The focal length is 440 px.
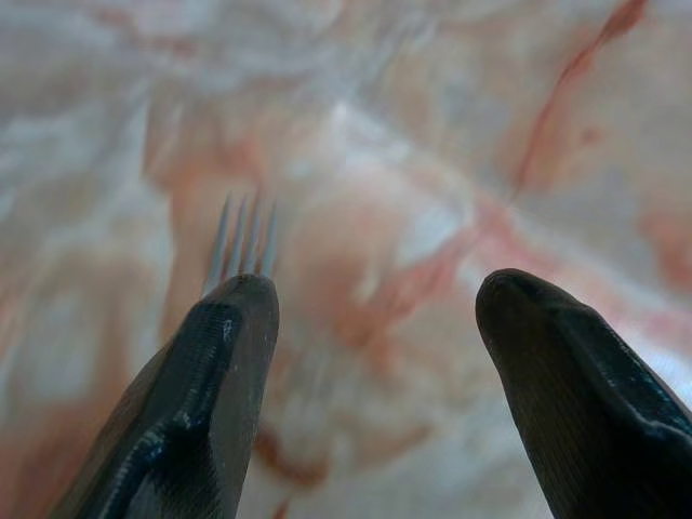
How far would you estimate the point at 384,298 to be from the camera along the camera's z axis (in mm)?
168

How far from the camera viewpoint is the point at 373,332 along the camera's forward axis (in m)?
0.160

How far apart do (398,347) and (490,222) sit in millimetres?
75

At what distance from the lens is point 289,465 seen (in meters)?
0.133

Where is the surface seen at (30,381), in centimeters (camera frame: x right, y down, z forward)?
(-10.7, 4.1, 14.5)

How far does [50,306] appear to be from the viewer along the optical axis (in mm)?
161

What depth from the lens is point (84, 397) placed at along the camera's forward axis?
143 millimetres

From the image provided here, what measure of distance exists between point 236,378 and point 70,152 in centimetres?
19.2

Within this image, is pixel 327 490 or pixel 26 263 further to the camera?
pixel 26 263

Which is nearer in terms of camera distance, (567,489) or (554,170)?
(567,489)

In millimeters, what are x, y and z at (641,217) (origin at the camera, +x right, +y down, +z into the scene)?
(133, -19, 198)

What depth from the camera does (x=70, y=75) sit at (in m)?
0.237

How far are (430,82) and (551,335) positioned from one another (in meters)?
0.210

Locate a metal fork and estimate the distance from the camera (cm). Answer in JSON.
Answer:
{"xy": [244, 237], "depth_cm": 18.1}

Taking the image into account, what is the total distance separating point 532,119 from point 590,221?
7.1 cm

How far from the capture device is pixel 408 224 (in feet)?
0.623

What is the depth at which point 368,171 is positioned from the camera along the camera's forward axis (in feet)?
0.677
